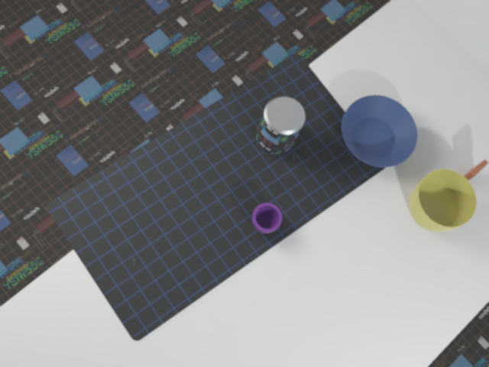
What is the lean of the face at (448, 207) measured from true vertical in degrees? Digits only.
90
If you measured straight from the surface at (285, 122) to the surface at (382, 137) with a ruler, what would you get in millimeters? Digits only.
242
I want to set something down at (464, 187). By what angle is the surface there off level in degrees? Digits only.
86
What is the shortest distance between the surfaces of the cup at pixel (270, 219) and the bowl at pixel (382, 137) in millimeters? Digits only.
183
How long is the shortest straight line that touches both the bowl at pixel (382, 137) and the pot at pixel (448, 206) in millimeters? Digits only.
47
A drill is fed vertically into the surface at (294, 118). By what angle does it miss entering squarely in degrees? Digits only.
0
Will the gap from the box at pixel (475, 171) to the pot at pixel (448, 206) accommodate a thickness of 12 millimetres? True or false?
True.
